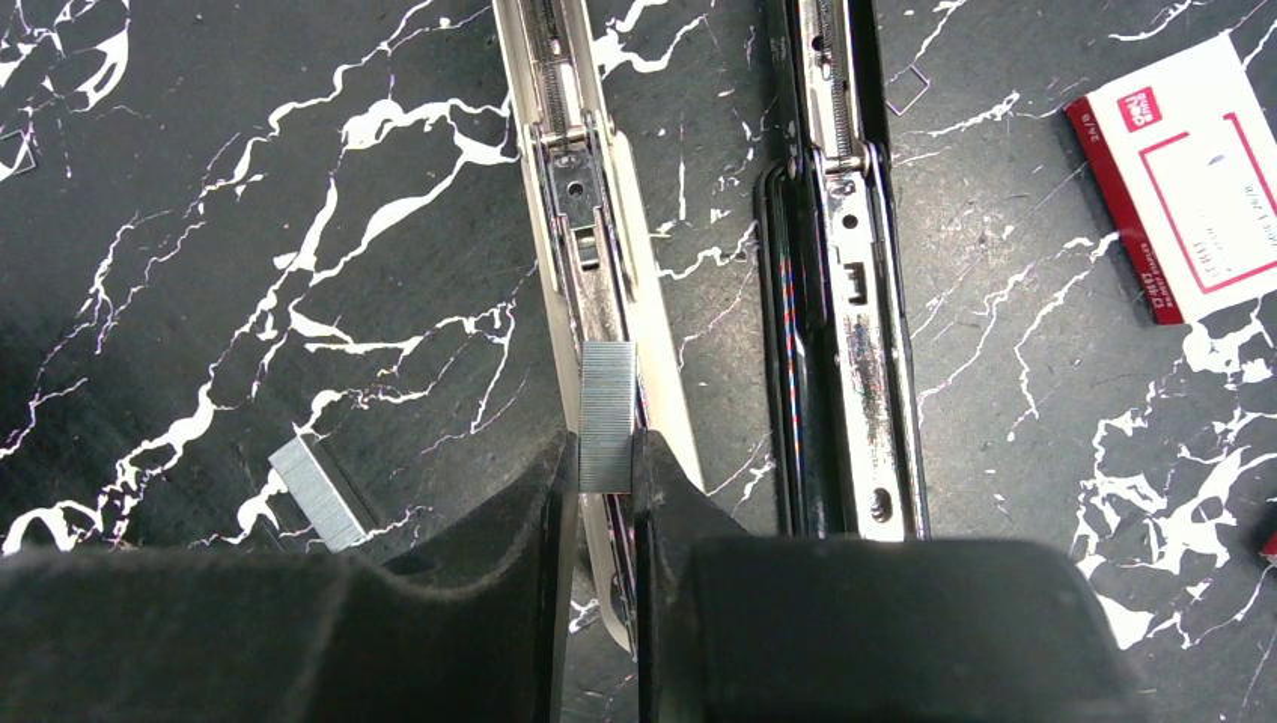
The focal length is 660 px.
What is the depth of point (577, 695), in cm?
19.5
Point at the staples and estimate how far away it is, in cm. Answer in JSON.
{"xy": [607, 407], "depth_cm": 15.1}
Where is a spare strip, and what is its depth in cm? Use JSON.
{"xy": [316, 490], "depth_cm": 19.2}
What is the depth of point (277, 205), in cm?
20.1
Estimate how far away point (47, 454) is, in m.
0.205
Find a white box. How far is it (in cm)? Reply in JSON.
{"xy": [1190, 181], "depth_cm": 17.4}
